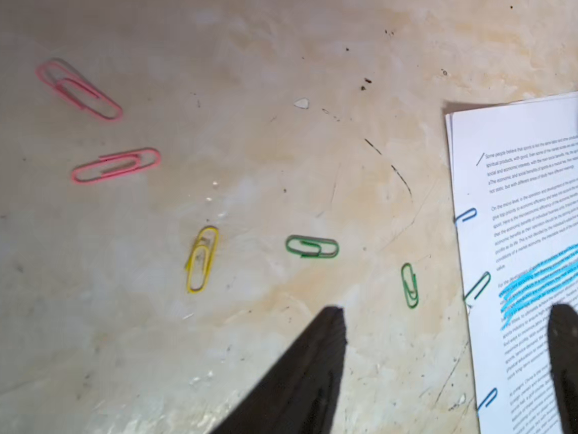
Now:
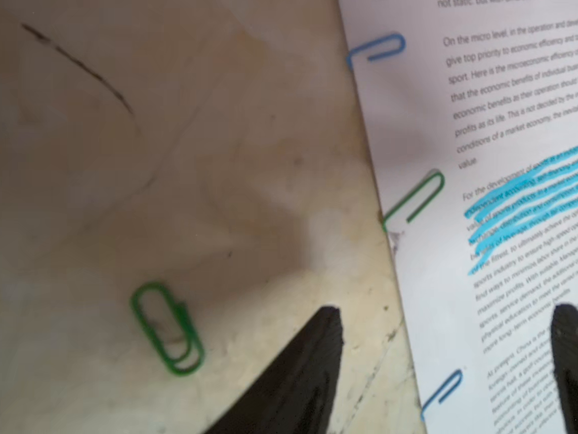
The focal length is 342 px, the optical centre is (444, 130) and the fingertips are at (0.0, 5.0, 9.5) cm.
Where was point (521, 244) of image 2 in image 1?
[526, 313]
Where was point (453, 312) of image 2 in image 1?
[492, 353]
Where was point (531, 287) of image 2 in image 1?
[532, 340]
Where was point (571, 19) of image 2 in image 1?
[549, 187]
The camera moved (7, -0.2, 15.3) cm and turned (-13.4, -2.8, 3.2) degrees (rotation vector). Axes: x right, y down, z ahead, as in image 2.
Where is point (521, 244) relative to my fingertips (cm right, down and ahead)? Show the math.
Same point in image 1: (526, 313)
Lens distortion: small, but non-square pixels can throw off triangulation
Estimated depth ≈ 16.0 cm
Right of the camera ≈ 3.6 cm
Down from the camera ≈ 5.0 cm
Offset = (right, down, depth) - fingertips = (3.6, 5.0, 16.0) - (0.0, 5.0, 9.5) = (3.6, 0.0, 6.5) cm
Between the fingers? no
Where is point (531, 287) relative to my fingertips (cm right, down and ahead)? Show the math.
Same point in image 1: (532, 340)
Lens distortion: small, but non-square pixels can throw off triangulation
Estimated depth ≈ 16.7 cm
Right of the camera ≈ 4.3 cm
Down from the camera ≈ 7.2 cm
Offset = (right, down, depth) - fingertips = (4.3, 7.2, 16.7) - (0.0, 5.0, 9.5) = (4.3, 2.2, 7.2) cm
Between the fingers? no
